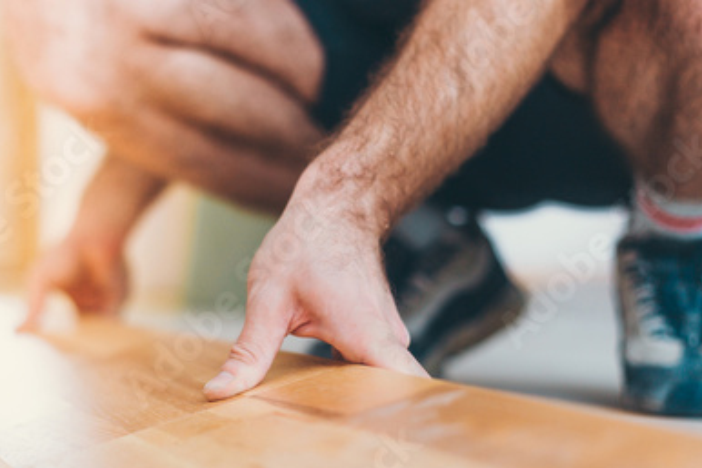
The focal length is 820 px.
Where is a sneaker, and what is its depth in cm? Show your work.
Pixel: (446, 286)
Endpoints: (430, 206), (459, 352)
Size in pixels = sqrt((459 - 430)**2 + (352 - 206)**2) = 149 px
Physical size ~ 12.5 cm
Depth = focal length * physical size / size in pixels = 820 * 12.5 / 149 = 68.8 cm
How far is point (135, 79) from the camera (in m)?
0.681
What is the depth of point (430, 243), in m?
0.697
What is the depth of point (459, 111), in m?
0.485
